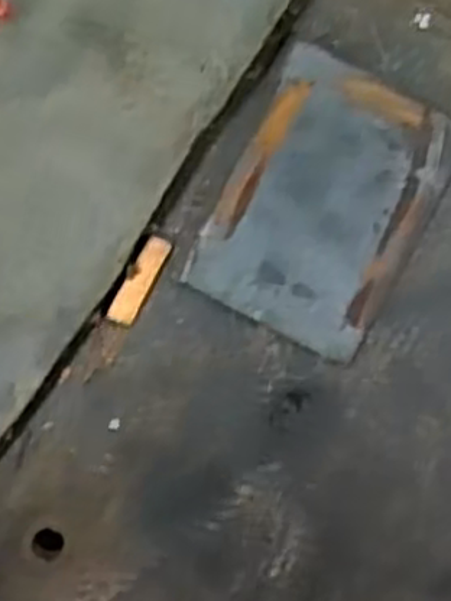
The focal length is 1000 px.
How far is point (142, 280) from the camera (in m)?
0.361
